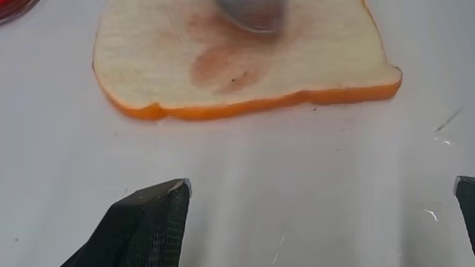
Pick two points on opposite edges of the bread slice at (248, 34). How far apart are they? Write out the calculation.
Physical span ≈ 13.1 cm
Opposite edges: (94, 56), (371, 17)
Apparent span = √((371 - 94)² + (56 - 17)²) = 280 px
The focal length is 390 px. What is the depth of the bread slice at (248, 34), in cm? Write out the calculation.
Distance = focal length × physical span / apparent span = 390 × 13.1 / 280 = 18.2 cm
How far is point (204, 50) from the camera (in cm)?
17.8
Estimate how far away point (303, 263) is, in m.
0.136
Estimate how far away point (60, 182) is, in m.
0.162
